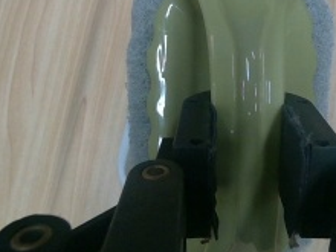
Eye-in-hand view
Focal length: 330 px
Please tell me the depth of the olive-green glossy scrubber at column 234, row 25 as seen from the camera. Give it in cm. 9.3 cm, roughly.
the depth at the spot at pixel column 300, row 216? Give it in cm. It's roughly 7.9 cm from the lens.
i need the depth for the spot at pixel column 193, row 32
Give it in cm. Roughly 10.8 cm.
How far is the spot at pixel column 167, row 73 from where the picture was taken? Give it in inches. Roughly 4.6 in from the viewpoint.
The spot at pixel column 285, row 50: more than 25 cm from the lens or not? No.
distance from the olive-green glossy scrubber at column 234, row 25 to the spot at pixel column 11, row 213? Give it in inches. roughly 10.3 in
